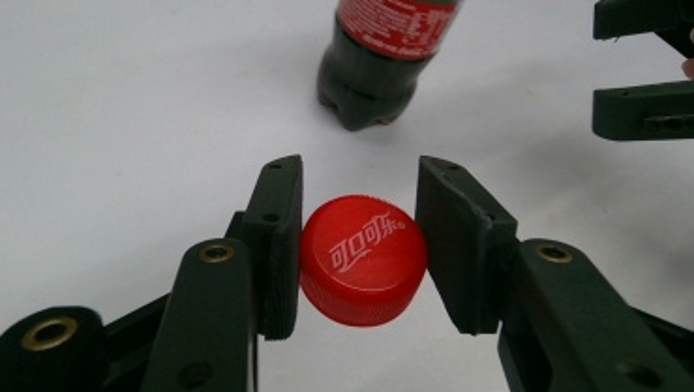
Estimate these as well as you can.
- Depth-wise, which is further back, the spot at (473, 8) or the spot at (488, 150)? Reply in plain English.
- Given the spot at (473, 8) and the spot at (488, 150), the farther one from the lens is the spot at (473, 8).
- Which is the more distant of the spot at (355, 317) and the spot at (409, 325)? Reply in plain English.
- Out of the spot at (355, 317) and the spot at (409, 325), the one further from the camera is the spot at (409, 325).
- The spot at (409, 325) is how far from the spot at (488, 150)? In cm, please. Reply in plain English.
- In the real scene, the spot at (488, 150) and the spot at (409, 325) are separated by 14.1 centimetres, point to point.
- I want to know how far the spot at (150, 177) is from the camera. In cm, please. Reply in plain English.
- The camera sees the spot at (150, 177) at a depth of 21.0 centimetres.
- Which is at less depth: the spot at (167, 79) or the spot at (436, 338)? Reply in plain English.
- Out of the spot at (167, 79) and the spot at (436, 338), closest to the camera is the spot at (436, 338).
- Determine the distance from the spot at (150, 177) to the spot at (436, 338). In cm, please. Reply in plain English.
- Straight-line distance, the spot at (150, 177) to the spot at (436, 338): 16.9 centimetres.
